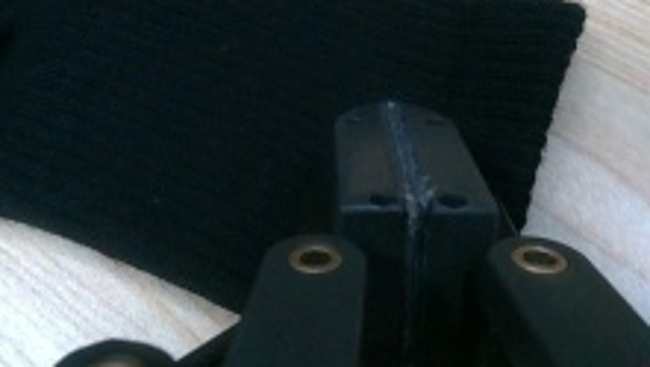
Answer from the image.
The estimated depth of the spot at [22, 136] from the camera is 0.113 meters.
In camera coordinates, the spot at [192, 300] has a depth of 0.104 meters.
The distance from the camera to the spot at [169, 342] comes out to 0.107 meters.
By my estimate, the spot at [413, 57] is 0.105 meters from the camera.
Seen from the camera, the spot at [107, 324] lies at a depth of 0.114 meters.
